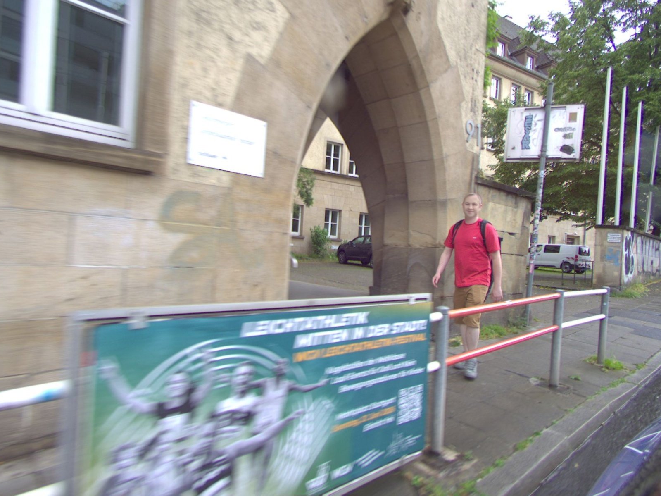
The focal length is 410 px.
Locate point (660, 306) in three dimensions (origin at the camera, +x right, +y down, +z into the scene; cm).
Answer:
(751, 127, 978)

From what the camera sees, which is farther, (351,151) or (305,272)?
(305,272)

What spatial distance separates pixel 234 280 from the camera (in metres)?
3.27

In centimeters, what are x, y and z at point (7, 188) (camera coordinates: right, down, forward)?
(-183, -32, 222)

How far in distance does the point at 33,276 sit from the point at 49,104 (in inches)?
42.4

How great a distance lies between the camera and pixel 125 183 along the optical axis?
2667 mm

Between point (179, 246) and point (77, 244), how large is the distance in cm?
66

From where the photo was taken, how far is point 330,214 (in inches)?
974

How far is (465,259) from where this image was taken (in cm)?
430

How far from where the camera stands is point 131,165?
2.65m

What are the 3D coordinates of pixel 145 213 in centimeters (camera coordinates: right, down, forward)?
(-128, -23, 277)

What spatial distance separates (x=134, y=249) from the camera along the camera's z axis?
272 centimetres

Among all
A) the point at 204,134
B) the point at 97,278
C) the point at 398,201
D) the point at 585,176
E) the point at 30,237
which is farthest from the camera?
the point at 585,176

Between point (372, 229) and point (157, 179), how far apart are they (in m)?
4.19

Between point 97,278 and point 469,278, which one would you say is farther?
point 469,278

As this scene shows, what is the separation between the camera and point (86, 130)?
8.77 feet

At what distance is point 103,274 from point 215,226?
2.81 ft

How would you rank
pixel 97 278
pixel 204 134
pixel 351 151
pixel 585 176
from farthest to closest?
pixel 585 176 → pixel 351 151 → pixel 204 134 → pixel 97 278

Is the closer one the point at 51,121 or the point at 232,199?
the point at 51,121

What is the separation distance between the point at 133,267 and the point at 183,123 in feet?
3.45

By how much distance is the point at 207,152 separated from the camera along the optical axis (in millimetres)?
3057

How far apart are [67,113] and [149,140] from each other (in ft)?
1.74

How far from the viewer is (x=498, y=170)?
19405 millimetres
